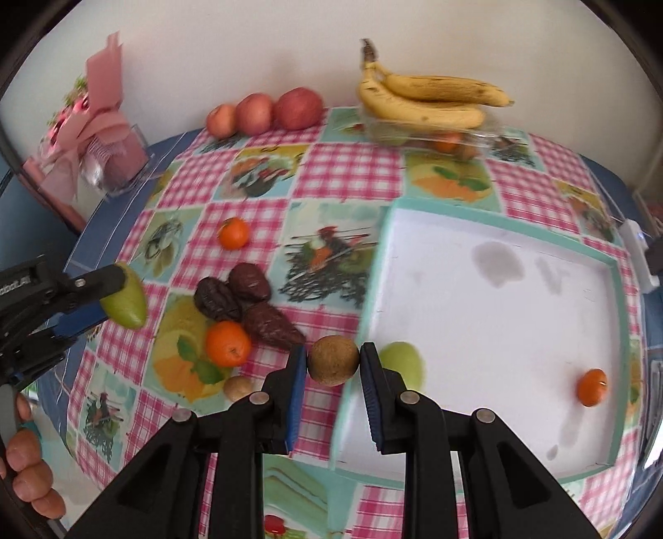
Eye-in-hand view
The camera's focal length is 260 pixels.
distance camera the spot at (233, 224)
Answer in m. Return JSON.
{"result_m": 0.234}
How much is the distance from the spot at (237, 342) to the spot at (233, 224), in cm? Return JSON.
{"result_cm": 11.8}
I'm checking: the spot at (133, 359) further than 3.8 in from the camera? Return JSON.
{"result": true}
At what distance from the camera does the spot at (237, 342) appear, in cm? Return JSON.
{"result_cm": 18.3}
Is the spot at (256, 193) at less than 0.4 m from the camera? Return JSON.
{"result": true}
